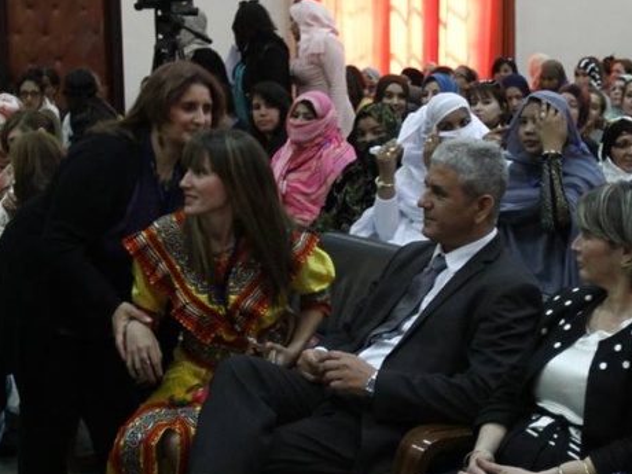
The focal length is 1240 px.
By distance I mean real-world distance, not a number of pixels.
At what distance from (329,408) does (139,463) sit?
46cm

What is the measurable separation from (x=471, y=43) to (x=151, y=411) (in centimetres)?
833

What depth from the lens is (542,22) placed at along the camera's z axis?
1120cm

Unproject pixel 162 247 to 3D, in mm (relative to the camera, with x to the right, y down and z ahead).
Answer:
(-373, 27, 3063)

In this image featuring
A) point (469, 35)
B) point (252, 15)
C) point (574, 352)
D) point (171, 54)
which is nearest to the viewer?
point (574, 352)

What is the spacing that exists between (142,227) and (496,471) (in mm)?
1210

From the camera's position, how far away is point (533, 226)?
13.4 ft

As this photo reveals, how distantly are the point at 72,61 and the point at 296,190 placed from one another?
184 inches

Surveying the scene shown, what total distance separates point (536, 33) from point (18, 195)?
25.3 ft

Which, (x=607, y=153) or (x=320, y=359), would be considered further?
(x=607, y=153)

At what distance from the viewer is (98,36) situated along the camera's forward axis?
9585 millimetres

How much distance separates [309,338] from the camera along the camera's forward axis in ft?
10.3

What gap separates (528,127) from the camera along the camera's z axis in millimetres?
4216

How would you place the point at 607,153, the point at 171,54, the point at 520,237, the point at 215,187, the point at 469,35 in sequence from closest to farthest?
the point at 215,187 → the point at 520,237 → the point at 607,153 → the point at 171,54 → the point at 469,35

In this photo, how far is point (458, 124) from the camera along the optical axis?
16.0ft

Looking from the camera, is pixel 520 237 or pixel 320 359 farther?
pixel 520 237

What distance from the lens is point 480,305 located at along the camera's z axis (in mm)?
2814

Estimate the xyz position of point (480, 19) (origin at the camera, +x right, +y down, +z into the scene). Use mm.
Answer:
(1446, -1913, 10897)

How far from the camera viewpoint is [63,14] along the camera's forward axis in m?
9.45

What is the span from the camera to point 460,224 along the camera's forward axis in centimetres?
290

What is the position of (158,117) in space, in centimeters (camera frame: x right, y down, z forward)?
(-40, -30, 316)

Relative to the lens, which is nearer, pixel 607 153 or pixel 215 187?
pixel 215 187

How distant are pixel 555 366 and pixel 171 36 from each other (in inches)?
148
